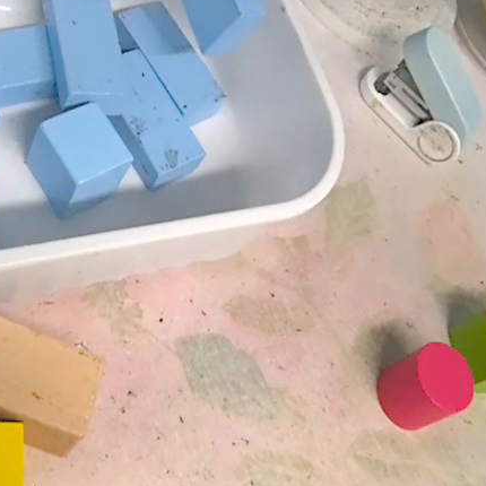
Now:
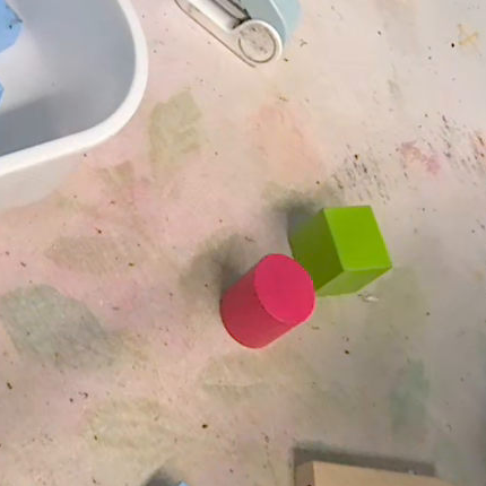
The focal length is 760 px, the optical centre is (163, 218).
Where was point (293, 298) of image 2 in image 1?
[451, 390]
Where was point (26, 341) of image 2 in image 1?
[199, 383]
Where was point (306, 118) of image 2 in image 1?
[474, 219]
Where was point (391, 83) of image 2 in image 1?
out of view
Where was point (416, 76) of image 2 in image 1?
out of view
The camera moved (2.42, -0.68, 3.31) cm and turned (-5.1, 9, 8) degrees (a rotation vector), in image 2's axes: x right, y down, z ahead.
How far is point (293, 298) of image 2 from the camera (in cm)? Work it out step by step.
Same point in image 1: (451, 390)
Lens distortion: small, but non-square pixels can throw off triangulation
Depth ≈ 31.4 cm
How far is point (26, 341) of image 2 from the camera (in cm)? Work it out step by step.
Same point in image 1: (199, 383)
Lens distortion: small, but non-square pixels can throw off triangulation
Depth ≈ 29.0 cm
